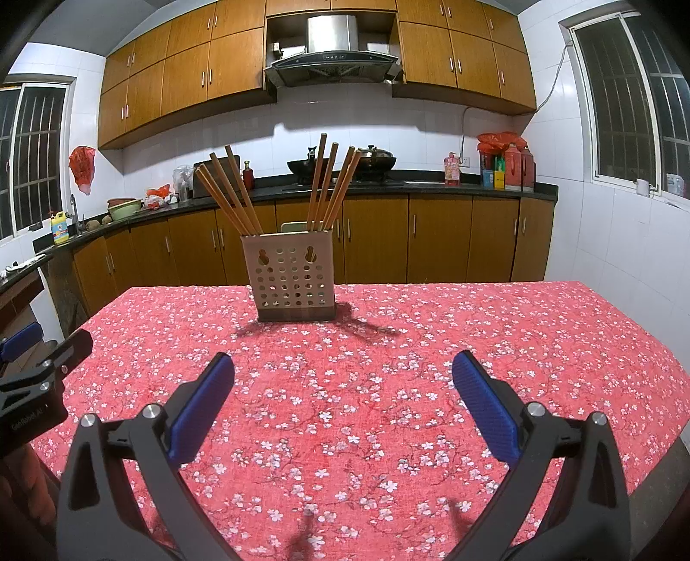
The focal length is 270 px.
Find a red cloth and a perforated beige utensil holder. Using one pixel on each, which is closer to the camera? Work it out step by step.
Red cloth: at (343, 445), depth ~ 21.0 cm
Perforated beige utensil holder: at (291, 266), depth ~ 38.0 cm
Comparison: 21.0 < 38.0
Closer to the camera: red cloth
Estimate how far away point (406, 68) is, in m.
1.29
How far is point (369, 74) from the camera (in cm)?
146.6
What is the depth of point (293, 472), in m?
0.18
